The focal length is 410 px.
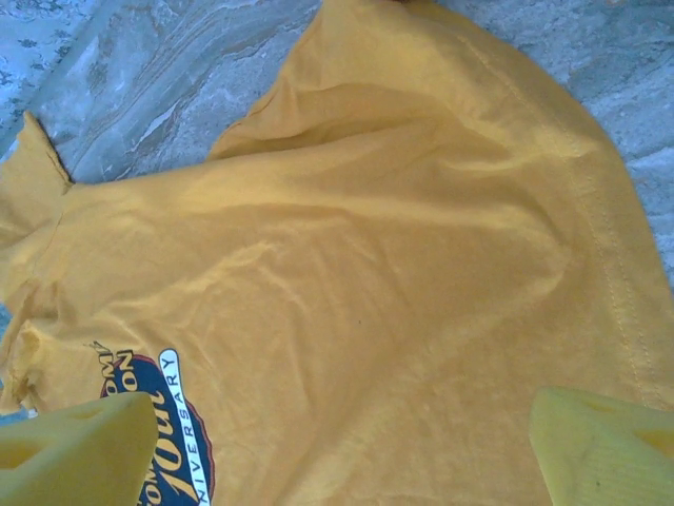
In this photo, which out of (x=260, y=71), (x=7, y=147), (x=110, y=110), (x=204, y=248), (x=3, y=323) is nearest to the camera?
(x=260, y=71)

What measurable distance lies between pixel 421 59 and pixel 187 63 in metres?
0.18

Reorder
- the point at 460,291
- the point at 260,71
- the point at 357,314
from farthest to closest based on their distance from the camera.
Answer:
the point at 260,71 → the point at 357,314 → the point at 460,291

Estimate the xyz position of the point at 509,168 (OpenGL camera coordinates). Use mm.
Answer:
(82, 41, -198)

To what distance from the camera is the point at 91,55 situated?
36.2 cm

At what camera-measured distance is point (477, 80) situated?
20.2 centimetres

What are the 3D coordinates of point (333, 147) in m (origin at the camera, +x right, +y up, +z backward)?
(-0.003, 0.064, -0.246)

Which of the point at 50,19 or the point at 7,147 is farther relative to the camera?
the point at 7,147

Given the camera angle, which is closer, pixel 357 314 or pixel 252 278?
pixel 357 314

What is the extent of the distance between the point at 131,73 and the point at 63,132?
4.63 inches

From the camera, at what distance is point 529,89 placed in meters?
0.19

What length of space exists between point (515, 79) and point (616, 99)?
43mm

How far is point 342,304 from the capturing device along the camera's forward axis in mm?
252

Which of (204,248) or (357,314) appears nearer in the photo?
(357,314)

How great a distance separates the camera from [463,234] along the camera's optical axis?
0.21 metres

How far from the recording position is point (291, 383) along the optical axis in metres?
0.28

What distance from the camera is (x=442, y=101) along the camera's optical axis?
21.1cm

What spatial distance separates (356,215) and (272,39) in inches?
5.03

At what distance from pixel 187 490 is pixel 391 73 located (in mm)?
357

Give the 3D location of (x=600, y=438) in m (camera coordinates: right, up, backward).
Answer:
(0.043, -0.031, -0.067)

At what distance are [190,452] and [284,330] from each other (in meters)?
0.15

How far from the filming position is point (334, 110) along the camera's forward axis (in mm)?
243

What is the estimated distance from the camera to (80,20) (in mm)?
379
